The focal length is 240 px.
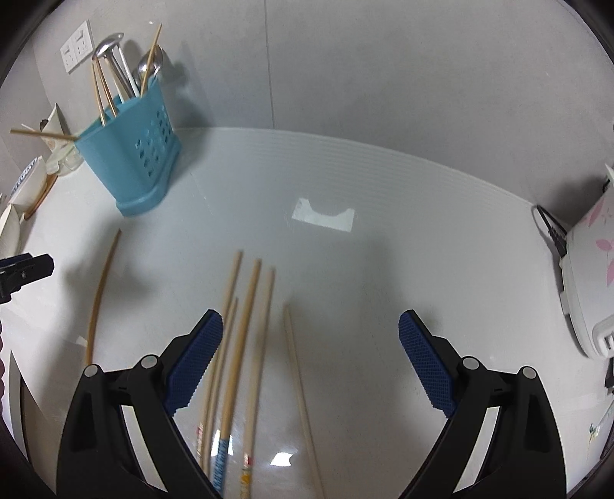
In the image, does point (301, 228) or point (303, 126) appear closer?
point (301, 228)

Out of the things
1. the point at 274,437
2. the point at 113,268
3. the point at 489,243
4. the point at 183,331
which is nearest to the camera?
the point at 274,437

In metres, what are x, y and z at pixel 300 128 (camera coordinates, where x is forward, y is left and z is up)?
(0.314, 0.018, 0.177)

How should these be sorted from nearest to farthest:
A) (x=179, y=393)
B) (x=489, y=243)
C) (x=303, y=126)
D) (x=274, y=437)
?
(x=179, y=393) → (x=274, y=437) → (x=489, y=243) → (x=303, y=126)

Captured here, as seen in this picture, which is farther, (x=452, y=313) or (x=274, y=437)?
(x=452, y=313)

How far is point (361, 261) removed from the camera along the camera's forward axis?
0.22 m

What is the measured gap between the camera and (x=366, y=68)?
21.4 cm

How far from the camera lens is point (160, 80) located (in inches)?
10.02

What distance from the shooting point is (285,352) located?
175mm

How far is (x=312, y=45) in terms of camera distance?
0.20 metres

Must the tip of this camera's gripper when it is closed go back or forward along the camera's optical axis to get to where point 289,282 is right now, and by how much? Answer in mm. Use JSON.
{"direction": "forward", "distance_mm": 76}

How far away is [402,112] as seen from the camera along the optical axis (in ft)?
0.82

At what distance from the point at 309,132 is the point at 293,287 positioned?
0.23 metres

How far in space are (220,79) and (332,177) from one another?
0.23m

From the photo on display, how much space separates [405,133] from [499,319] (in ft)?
0.85

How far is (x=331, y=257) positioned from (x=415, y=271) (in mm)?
82

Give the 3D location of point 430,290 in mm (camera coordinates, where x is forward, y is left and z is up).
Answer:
(202, -112, -39)

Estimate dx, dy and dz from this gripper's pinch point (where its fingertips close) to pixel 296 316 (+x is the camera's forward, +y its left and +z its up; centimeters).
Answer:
(6.1, 1.4, -1.8)

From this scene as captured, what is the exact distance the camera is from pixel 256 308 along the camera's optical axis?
0.19 metres

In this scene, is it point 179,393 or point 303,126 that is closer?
point 179,393

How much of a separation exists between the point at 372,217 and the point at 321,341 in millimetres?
138

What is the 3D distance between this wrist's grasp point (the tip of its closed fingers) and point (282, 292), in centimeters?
7.6

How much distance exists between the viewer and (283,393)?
0.16 metres

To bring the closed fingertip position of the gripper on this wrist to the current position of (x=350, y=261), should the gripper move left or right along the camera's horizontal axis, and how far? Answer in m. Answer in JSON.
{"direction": "right", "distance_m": 0.033}

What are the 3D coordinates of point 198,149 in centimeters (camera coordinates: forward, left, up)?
(30.7, 17.4, 15.2)

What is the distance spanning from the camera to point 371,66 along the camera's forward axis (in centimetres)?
21.0

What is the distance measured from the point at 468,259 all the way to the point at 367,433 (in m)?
0.20
